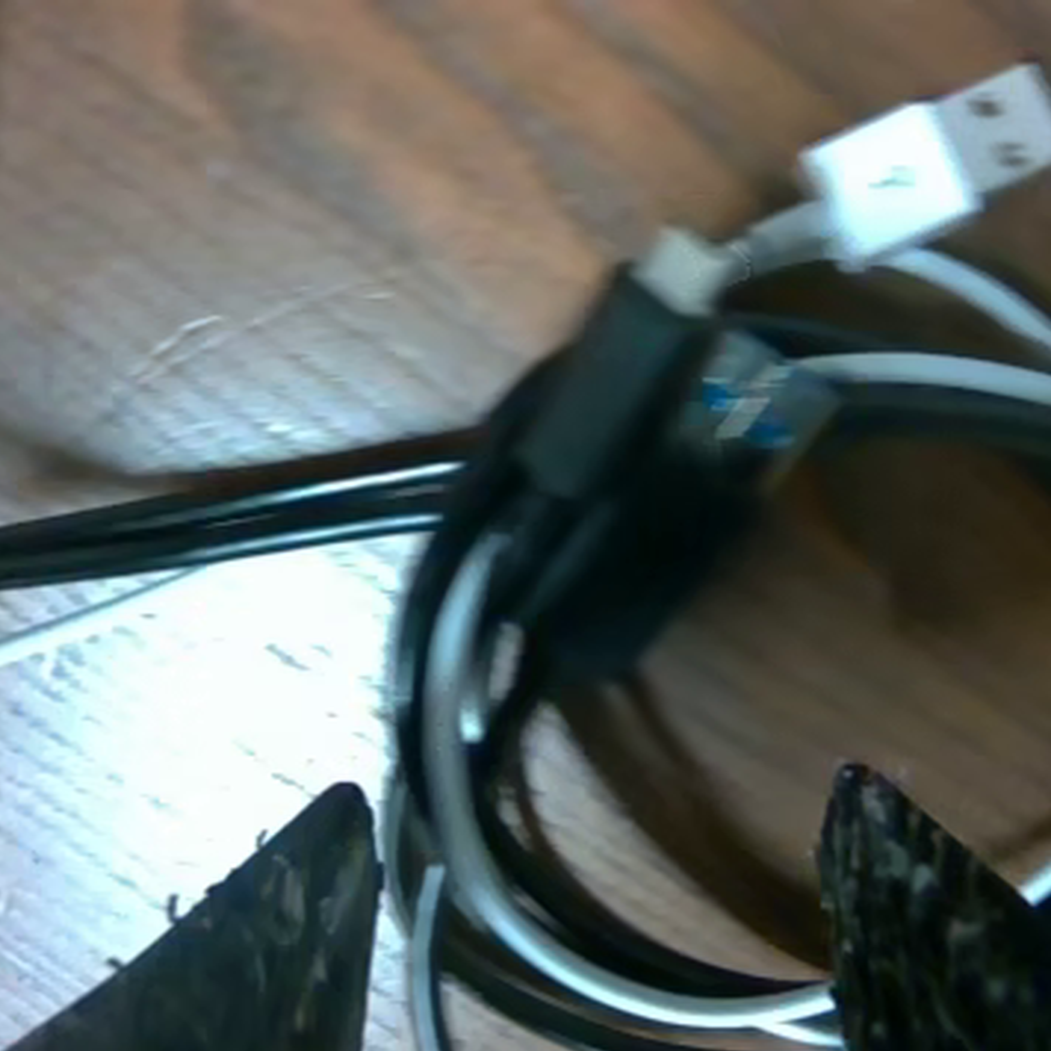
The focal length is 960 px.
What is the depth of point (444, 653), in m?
0.106
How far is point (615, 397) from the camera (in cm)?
8.7
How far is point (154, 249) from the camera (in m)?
0.118
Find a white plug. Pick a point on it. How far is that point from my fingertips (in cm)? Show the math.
Where the fingertips would meet: pixel (573, 878), depth ≈ 9.5 cm
White plug: pixel (901, 175), depth ≈ 10.1 cm
Forward = object depth - fingertip depth = 10.1 - 9.5 = 0.6 cm
Right of the fingertips ≈ 3.5 cm
Down from the fingertips ≈ -7.2 cm
Straight-line distance = √(forward² + right² + down²) = √(0.6² + 3.5² + (-7.2)²) = 8.0 cm
